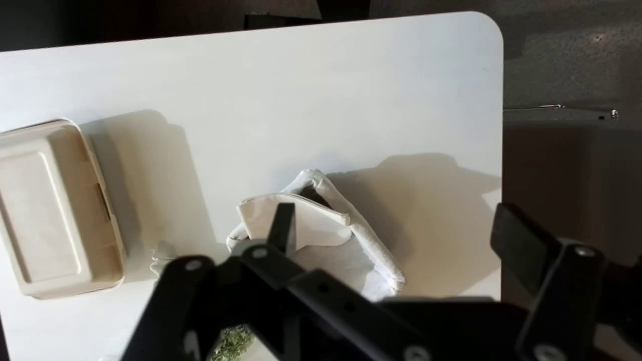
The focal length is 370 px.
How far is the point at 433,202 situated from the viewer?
49.8 centimetres

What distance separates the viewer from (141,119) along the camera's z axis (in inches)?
20.14

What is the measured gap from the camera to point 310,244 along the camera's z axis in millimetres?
492

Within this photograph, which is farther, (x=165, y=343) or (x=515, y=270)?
(x=515, y=270)

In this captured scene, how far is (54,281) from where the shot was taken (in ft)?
1.517

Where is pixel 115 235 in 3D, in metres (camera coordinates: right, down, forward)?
(-0.289, 0.075, 0.513)

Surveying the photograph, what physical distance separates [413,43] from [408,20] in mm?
28

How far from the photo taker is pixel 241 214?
0.438 meters

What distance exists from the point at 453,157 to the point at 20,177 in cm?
53.6

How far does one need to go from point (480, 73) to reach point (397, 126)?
12.1 centimetres

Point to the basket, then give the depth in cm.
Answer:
(373, 245), 42.4 cm

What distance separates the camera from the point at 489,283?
511 mm

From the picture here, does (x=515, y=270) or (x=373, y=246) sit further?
(x=373, y=246)

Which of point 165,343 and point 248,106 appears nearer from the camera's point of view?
point 165,343

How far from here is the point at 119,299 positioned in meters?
0.563

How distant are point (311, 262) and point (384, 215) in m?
0.120

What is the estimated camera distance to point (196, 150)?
0.513 m

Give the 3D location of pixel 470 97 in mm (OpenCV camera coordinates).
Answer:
(188, -109, 471)
